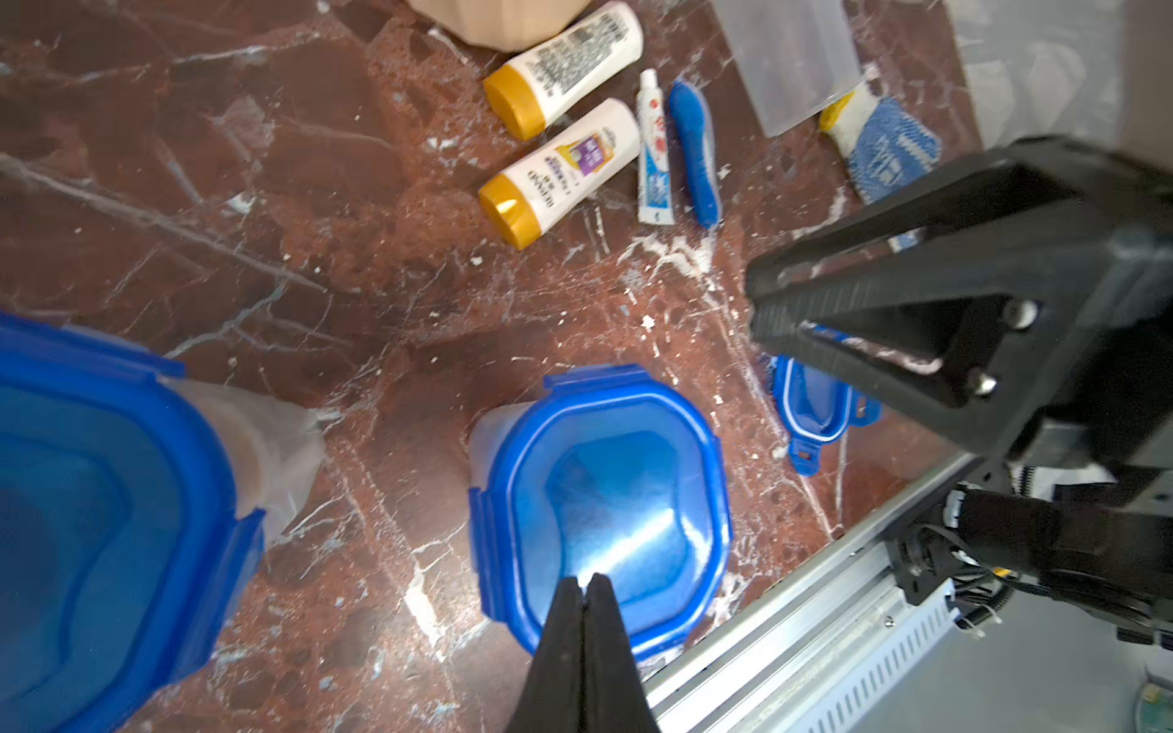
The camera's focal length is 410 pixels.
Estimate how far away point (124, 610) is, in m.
0.085
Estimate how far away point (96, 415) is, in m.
0.085
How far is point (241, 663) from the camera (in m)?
0.206
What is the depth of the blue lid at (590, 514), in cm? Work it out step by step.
Real span ≈ 8.4 cm
Edges: (470, 521), (728, 508)
Apparent span = √((728 − 470)² + (521 − 508)²) = 258 px
Depth = focal length × real span / apparent span = 410 × 8.4 / 258 = 13.3 cm
